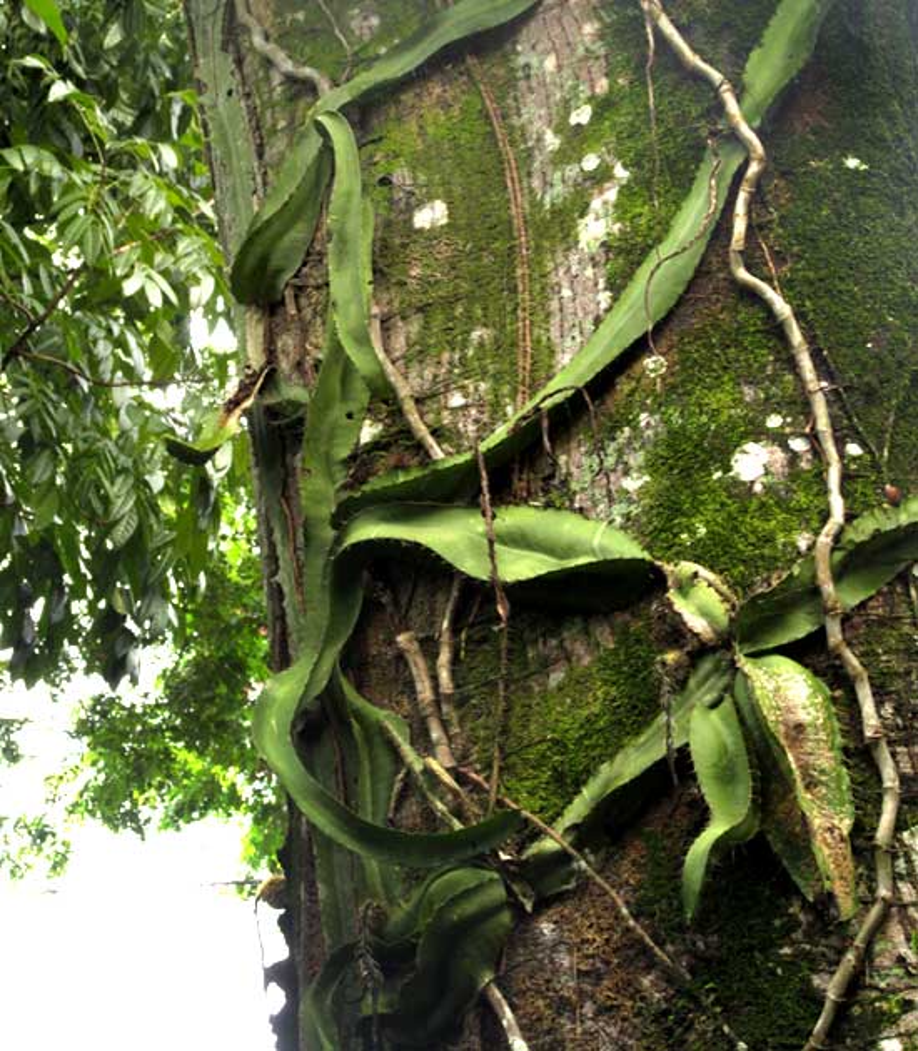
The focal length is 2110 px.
Q1. Planning a pinch grasp on the white lichen patch near 600,217: how wide is it?
A1. I'd put it at 0.03 meters.

Q2. At what distance from the camera does the white lichen patch near 600,217 appear?
A2. Around 1.77 meters.

Q3. Compute the real length of the thin brown root near 503,619.
A3. About 0.28 meters, I think.

